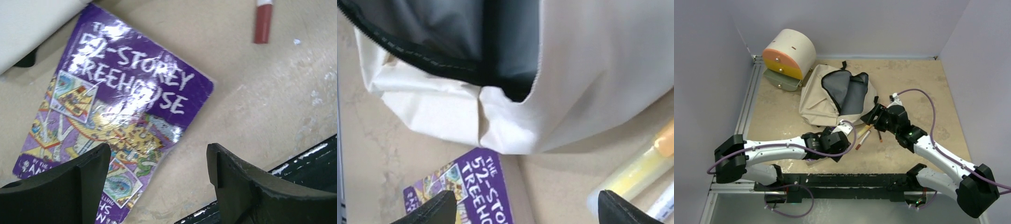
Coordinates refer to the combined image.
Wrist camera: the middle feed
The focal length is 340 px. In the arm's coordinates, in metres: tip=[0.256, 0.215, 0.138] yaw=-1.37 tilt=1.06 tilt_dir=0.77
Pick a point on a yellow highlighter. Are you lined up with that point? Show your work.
Yellow highlighter: pixel (669, 145)
Where the gripper would land if it went straight down: (644, 176)
Gap right in the picture ≈ 0.017 m
Gap up in the picture ≈ 0.022 m
Picture right, in the arm's axes = (cos(yaw), sin(yaw)) = (cos(-1.37), sin(-1.37)) = (0.199, -0.980)
Picture up, in the arm's axes = (-sin(yaw), cos(yaw)) = (0.980, 0.199)
Move = gap right × picture right + gap up × picture up = 0.017 × (0.199, -0.980) + 0.022 × (0.980, 0.199) = (0.025, -0.012) m
Goal = tip + move = (0.256, 0.215) + (0.025, -0.012) = (0.281, 0.203) m
Length of the move = √(0.025² + (-0.012)²) = 0.028 m
Lined up (within 0.02 m)? 0.028 ≥ 0.02, so no
